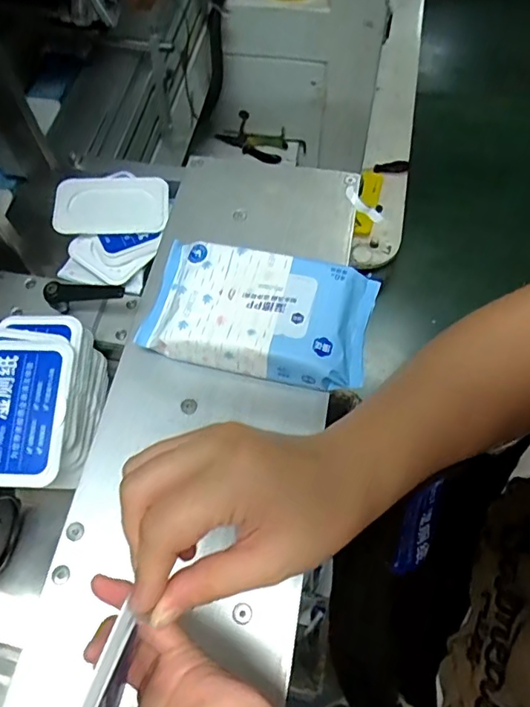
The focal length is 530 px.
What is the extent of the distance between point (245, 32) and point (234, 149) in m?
0.239

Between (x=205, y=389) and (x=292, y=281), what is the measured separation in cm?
11.5

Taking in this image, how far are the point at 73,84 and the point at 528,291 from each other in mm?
628

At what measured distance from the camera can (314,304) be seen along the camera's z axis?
16.87 inches

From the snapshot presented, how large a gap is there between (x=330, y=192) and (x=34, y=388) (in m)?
0.324

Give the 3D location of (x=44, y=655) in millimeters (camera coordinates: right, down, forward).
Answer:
(-150, 205, 360)

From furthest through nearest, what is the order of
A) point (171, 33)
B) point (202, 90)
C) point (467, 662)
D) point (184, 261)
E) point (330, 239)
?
point (202, 90) > point (171, 33) > point (330, 239) > point (184, 261) > point (467, 662)

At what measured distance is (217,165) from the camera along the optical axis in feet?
1.777

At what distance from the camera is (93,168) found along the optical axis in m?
0.581

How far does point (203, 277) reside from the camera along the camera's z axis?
44.4cm

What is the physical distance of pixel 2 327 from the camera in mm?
434

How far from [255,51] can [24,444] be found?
2.861 feet

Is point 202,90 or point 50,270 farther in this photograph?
point 202,90

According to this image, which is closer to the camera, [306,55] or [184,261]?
[184,261]

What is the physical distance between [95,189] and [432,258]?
1.180 m

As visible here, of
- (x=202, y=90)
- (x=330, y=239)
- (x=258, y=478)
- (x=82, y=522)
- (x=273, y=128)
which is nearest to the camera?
(x=258, y=478)

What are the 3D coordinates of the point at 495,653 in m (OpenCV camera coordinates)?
(0.099, 0.130, 0.229)

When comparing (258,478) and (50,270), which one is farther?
(50,270)

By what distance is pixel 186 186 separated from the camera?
55.0cm

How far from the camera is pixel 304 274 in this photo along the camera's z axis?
0.444 m

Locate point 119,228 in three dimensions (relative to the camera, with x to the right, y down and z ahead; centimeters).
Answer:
(-14.5, -12.4, 52.5)

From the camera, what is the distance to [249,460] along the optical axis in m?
0.217

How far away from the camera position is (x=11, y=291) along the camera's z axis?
48.7 centimetres
